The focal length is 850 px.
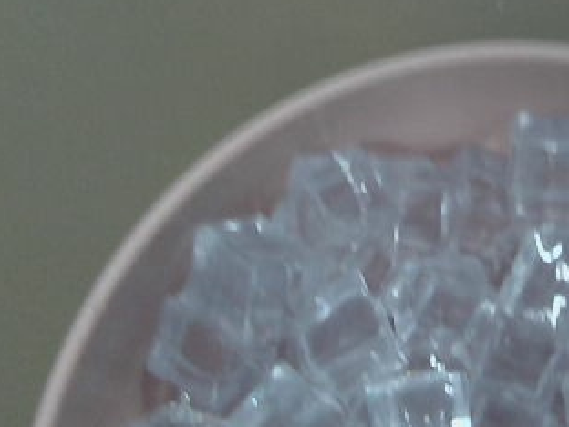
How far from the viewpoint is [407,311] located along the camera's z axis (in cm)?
21.1

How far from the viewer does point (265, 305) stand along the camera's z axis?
19.9 centimetres

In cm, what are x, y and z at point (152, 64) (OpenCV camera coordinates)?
(-4.5, -5.1, 29.5)

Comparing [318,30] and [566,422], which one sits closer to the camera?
[566,422]

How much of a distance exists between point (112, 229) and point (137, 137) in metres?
0.031

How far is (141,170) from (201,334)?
0.338 ft

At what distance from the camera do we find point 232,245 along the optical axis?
198 millimetres

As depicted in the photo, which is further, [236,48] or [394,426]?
[236,48]

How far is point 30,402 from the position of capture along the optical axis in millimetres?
279

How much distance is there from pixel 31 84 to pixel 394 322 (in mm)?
158

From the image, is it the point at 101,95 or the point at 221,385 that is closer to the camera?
the point at 221,385

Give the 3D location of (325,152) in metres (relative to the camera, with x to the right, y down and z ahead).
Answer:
(0.010, -0.015, 0.206)

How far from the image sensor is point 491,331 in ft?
0.688

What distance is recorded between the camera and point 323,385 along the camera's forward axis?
8.16 inches

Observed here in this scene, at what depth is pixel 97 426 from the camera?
19.9 cm

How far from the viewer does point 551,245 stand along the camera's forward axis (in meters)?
0.205

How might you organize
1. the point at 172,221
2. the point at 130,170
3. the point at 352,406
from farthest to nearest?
the point at 130,170, the point at 352,406, the point at 172,221

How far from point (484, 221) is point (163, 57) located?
13.6cm

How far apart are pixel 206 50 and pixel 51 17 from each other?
0.055m

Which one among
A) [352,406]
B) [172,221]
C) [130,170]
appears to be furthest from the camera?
[130,170]

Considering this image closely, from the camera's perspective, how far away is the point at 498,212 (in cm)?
21.0

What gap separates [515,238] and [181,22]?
0.483ft

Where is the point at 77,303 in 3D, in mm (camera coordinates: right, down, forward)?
(-65, 28, 283)
